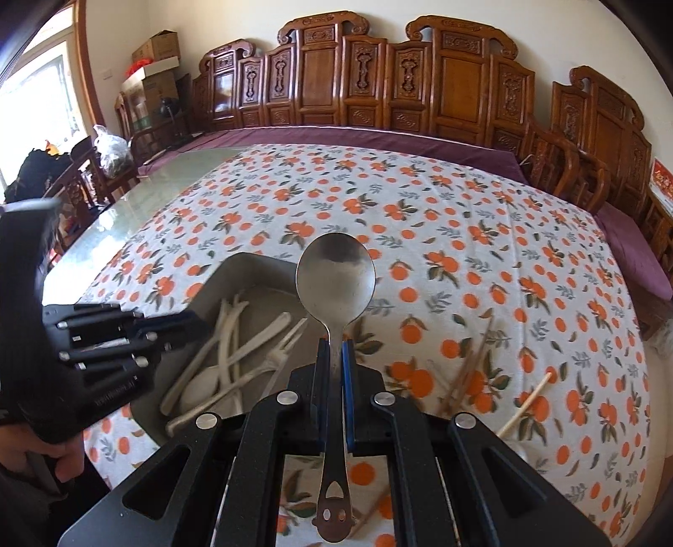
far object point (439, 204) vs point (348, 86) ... Point (348, 86)
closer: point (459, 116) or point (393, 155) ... Point (393, 155)
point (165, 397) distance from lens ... 20 cm
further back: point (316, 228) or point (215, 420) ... Point (316, 228)
